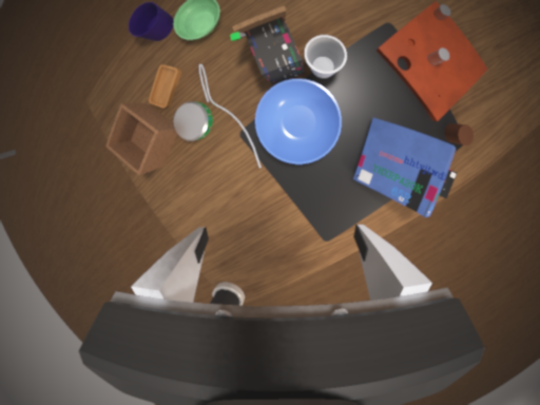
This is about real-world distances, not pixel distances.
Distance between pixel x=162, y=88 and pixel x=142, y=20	19.2 centimeters
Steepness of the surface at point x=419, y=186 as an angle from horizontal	43°
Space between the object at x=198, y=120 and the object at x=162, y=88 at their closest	3.8 centimeters
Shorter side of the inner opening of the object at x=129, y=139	9.8 centimeters
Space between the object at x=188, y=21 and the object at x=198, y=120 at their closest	13.7 centimeters
